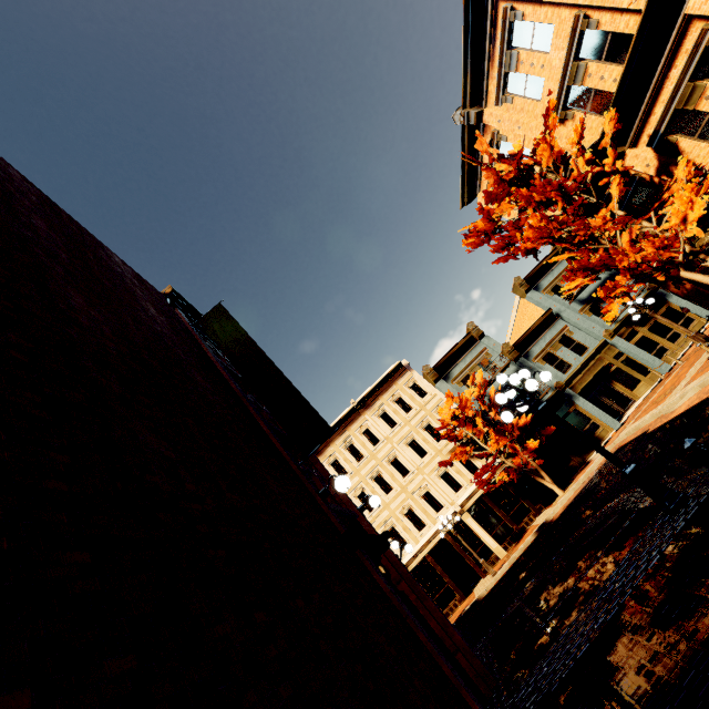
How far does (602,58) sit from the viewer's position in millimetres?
13203

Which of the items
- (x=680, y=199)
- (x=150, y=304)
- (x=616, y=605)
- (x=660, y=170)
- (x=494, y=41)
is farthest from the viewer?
(x=494, y=41)

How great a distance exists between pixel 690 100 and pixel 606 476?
13.8 metres

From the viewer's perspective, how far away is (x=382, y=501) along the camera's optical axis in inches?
932

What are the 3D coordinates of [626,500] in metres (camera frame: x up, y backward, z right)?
(-3.85, -9.37, 7.19)

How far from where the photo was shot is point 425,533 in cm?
2234

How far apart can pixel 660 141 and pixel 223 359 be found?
1784cm

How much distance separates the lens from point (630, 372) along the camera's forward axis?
23.1 meters

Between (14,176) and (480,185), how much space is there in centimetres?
2184

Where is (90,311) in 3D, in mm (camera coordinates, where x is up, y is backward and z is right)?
(508, -4219, -3144)

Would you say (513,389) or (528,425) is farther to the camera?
(528,425)

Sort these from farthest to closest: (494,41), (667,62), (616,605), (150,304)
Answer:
(494,41)
(667,62)
(150,304)
(616,605)

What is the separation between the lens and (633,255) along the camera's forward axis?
11523 millimetres

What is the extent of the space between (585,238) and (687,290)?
8019mm

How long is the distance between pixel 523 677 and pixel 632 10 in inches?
742

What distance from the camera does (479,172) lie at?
68.5ft

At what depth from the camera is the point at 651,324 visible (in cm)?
2434

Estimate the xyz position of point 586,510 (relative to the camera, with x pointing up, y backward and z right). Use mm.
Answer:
(-5560, -12664, 8291)

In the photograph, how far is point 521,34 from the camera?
1466cm

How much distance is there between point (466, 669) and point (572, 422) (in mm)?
19790

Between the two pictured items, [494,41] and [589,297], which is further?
[589,297]

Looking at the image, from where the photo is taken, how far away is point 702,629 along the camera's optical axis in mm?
3580

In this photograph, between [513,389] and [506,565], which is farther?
[506,565]
